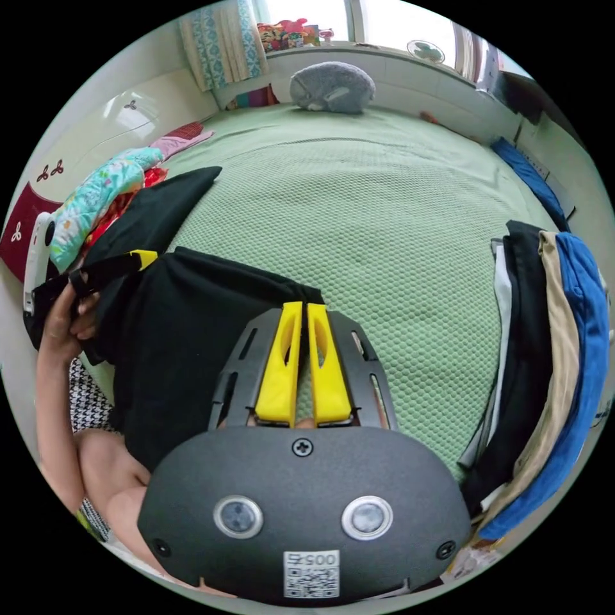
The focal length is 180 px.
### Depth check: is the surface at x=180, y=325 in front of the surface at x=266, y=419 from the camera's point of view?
No.

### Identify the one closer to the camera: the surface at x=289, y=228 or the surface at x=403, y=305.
The surface at x=403, y=305.

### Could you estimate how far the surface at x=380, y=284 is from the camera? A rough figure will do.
About 20 cm.

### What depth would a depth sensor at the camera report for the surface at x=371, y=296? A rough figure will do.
About 19 cm.

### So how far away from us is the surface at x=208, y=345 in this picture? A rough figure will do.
About 18 cm.

